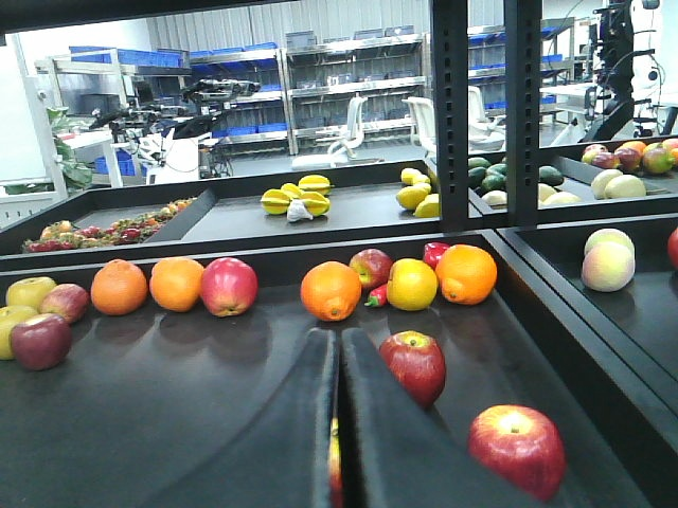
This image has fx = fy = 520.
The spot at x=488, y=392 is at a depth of 602 mm.
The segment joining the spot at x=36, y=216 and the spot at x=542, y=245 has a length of 1336 mm.
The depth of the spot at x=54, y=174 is 1668 mm.
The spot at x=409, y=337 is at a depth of 580 mm.
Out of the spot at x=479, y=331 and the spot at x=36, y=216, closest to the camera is the spot at x=479, y=331.
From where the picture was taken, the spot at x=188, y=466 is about 533 mm away.
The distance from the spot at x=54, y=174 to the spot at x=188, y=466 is 1421 mm.
